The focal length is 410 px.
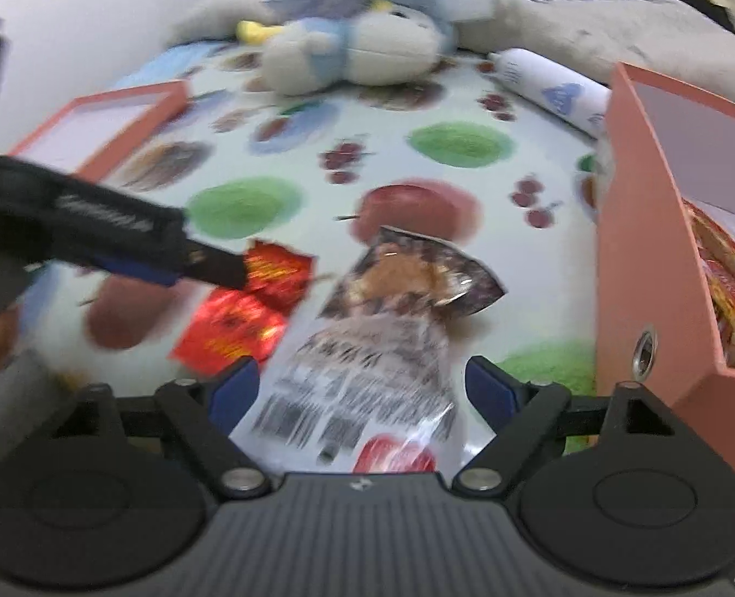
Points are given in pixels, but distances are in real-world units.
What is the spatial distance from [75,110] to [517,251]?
0.747 m

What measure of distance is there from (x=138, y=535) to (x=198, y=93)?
1.978 ft

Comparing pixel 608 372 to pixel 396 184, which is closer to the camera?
pixel 608 372

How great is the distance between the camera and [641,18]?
0.452 meters

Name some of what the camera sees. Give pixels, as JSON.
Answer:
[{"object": "clear wrapped pastry", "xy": [384, 321]}]

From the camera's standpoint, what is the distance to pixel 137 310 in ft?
0.851

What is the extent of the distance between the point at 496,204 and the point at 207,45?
71.5cm

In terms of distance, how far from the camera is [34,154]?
1.489ft

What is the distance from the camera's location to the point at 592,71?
43.7 cm

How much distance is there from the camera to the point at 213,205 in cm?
32.9

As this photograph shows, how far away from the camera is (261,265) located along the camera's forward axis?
25.4 centimetres

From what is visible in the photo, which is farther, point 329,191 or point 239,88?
point 239,88

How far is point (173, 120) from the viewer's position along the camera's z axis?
1.476 ft

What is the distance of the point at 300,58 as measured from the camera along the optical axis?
1.299 feet

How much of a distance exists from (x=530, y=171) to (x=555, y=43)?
28.1 centimetres

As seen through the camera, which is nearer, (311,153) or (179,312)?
(179,312)

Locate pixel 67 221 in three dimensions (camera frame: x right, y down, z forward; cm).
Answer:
(-10.2, -2.4, 10.8)

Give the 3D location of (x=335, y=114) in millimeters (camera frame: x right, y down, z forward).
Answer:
(-35, -206, 421)
